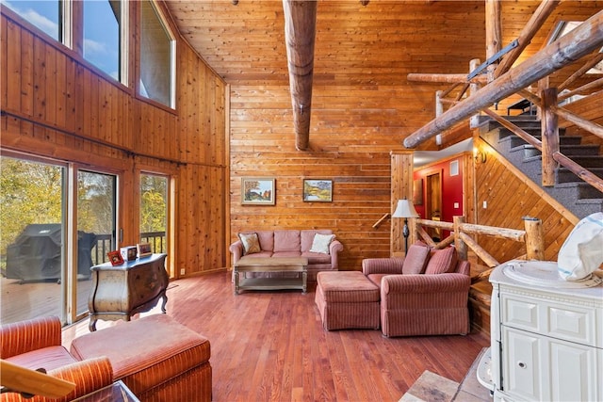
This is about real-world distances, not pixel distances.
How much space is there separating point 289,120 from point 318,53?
1434 mm

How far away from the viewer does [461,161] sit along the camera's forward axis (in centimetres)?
580

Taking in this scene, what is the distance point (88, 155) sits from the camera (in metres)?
2.97

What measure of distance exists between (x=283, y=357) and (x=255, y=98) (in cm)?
501

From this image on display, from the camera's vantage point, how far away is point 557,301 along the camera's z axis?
1.31 meters

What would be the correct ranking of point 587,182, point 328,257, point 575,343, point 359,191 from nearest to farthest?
point 575,343 → point 587,182 → point 328,257 → point 359,191

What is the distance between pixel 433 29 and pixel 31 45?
19.0 feet

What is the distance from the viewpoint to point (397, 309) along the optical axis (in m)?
2.54

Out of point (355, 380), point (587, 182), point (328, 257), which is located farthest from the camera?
point (328, 257)

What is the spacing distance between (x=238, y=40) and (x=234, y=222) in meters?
3.67

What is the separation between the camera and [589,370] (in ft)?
4.05

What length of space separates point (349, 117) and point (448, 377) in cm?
481

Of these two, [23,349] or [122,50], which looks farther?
[122,50]

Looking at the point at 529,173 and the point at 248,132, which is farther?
the point at 248,132

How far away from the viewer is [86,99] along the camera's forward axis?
2.97 meters

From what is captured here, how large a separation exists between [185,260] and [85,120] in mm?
2792

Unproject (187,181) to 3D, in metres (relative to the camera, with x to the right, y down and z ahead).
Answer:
(-2.23, -0.39, 4.88)

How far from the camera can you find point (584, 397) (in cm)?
126

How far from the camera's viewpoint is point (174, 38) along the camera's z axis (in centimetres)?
463

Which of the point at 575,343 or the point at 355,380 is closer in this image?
the point at 575,343

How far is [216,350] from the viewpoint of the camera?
2340 millimetres

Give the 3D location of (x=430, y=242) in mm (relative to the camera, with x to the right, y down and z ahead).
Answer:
(2038, 657, 3941)

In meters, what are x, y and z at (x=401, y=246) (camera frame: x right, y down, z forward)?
(1.98, 0.89, 4.90)
